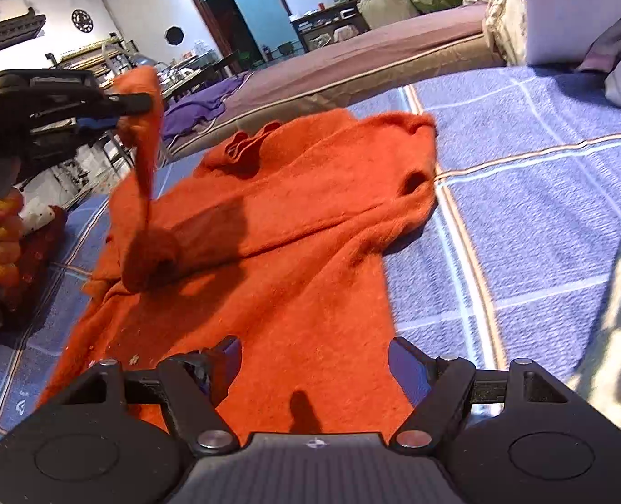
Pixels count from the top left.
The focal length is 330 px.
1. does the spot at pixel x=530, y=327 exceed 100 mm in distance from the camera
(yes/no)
Yes.
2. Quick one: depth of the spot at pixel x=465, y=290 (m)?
0.206 m.
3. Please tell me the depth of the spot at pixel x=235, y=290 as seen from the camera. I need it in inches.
11.2 in.
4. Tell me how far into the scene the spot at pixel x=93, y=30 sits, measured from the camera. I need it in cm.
318.9 cm.
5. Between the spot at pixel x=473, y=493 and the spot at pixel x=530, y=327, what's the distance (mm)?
165 mm.
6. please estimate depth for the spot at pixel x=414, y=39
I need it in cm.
79.7 cm.
